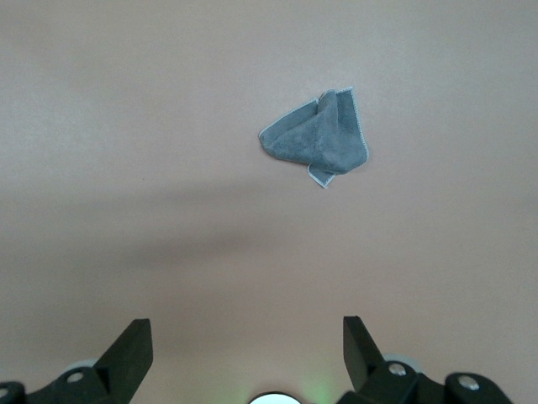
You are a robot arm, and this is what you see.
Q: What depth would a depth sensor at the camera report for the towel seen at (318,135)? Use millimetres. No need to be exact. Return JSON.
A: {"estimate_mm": 532}
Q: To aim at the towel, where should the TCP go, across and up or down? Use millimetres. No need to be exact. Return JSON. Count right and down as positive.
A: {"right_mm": 91, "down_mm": -127}
